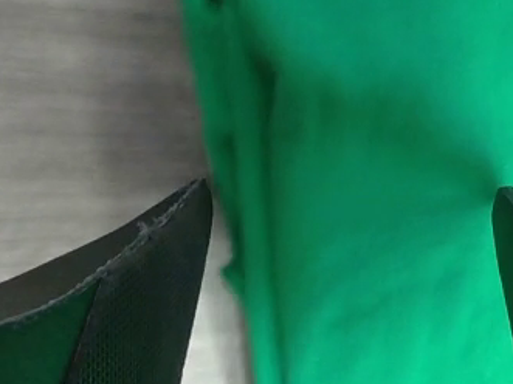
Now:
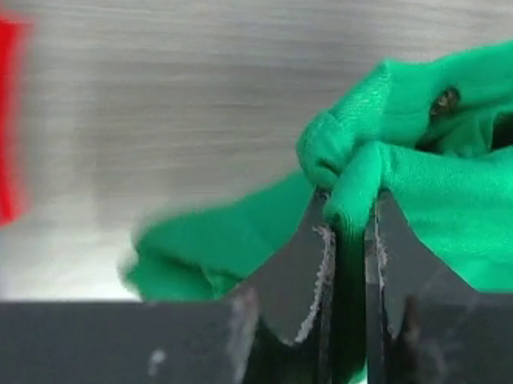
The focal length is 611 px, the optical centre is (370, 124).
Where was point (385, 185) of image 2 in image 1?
moved
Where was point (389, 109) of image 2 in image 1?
moved
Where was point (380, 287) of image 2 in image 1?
on the gripper
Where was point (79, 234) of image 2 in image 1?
out of view
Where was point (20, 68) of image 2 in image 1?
out of view
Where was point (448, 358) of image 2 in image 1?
on the gripper
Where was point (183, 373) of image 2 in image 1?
on the gripper
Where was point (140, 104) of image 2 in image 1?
out of view
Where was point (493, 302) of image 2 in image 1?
on the gripper
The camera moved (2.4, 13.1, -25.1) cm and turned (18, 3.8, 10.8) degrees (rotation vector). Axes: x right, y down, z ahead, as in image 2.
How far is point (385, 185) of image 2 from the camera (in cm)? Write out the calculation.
Match in image 1: it moved, so can't triangulate
Depth by eye ~ 14.2 cm
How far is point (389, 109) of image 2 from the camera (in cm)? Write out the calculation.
Match in image 1: it moved, so can't triangulate
Depth by eye ~ 15.4 cm
